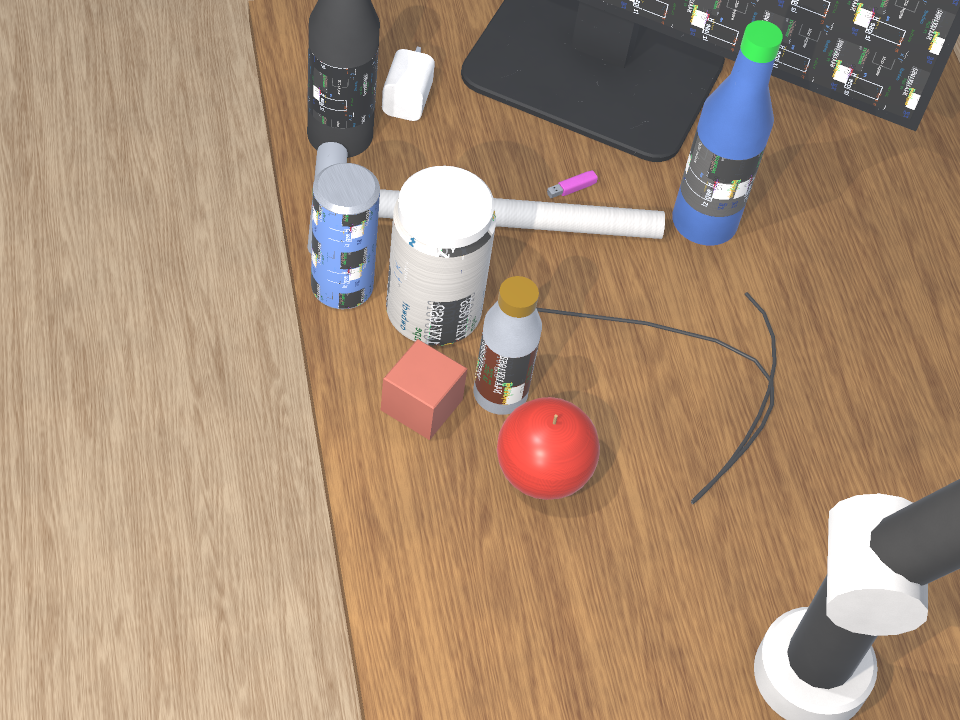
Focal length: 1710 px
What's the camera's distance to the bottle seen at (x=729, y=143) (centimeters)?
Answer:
141 centimetres
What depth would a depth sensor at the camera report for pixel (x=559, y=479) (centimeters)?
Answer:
131 centimetres
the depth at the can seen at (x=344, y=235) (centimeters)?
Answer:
136 centimetres
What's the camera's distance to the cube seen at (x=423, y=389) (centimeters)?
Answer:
135 centimetres
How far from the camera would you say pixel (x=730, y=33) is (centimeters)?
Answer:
152 centimetres
